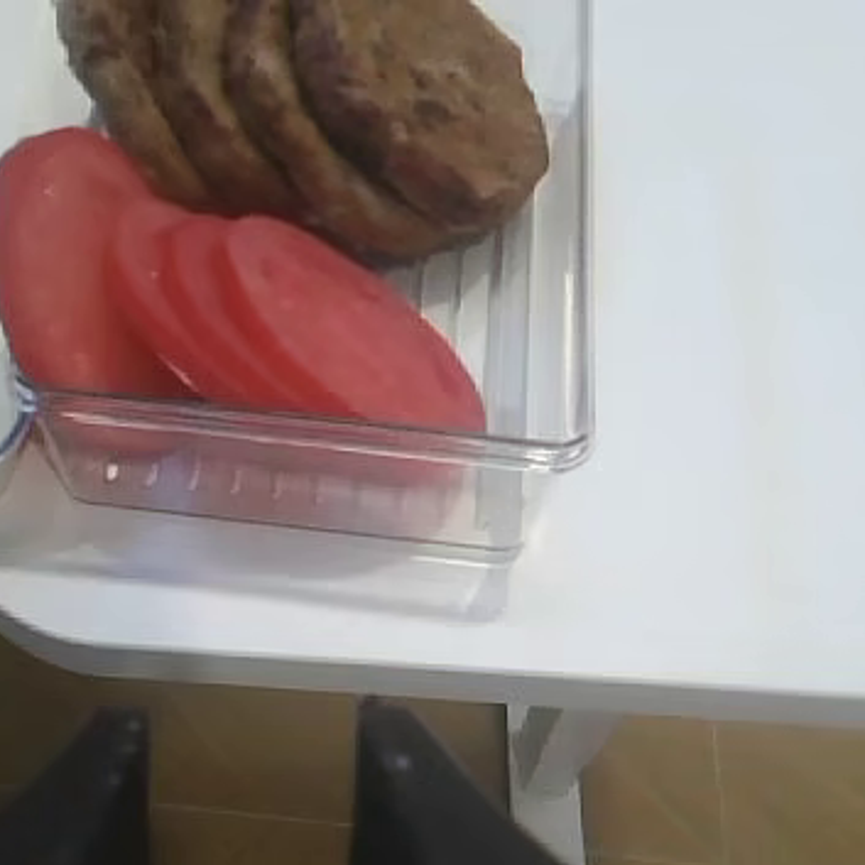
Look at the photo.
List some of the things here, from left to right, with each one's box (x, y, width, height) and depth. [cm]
clear plastic container: [17, 0, 576, 561]; 35.0 cm
brown burger patty: [56, 0, 155, 208]; 31.2 cm
red tomato slice: [108, 198, 137, 206]; 28.8 cm
brown burger patty: [154, 0, 147, 216]; 31.7 cm
red tomato slice: [164, 216, 137, 193]; 27.9 cm
brown burger patty: [223, 0, 225, 260]; 32.3 cm
red tomato slice: [225, 216, 260, 215]; 29.4 cm
brown burger patty: [292, 0, 257, 233]; 33.3 cm

